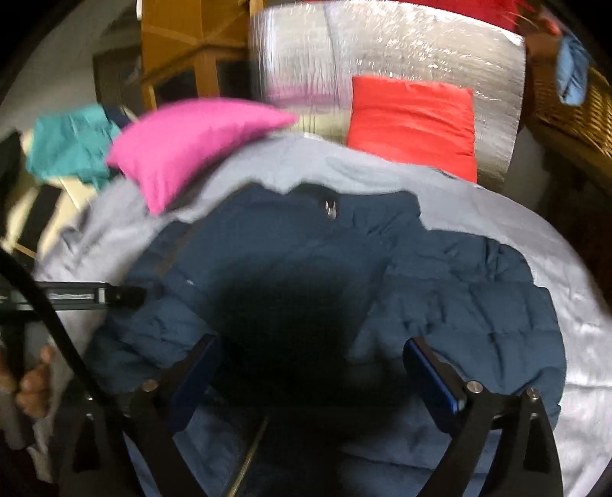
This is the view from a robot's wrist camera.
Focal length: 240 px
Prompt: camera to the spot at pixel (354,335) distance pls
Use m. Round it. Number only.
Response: 0.16

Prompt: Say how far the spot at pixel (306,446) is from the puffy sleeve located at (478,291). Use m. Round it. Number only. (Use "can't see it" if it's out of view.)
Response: 0.19

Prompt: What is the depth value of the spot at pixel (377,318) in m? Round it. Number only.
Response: 0.17

